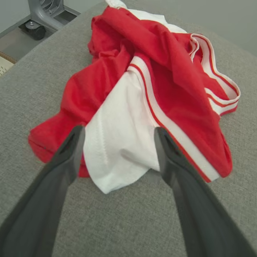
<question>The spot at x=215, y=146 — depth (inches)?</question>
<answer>about 5.6 in</answer>
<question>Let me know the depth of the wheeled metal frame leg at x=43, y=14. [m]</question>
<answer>about 0.587 m</answer>
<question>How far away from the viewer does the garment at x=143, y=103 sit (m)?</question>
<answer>about 0.158 m</answer>
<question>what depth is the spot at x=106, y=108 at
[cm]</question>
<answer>about 14.0 cm</answer>
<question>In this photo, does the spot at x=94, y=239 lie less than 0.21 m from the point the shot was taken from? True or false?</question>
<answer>true</answer>
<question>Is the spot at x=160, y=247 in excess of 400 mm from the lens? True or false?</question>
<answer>false</answer>
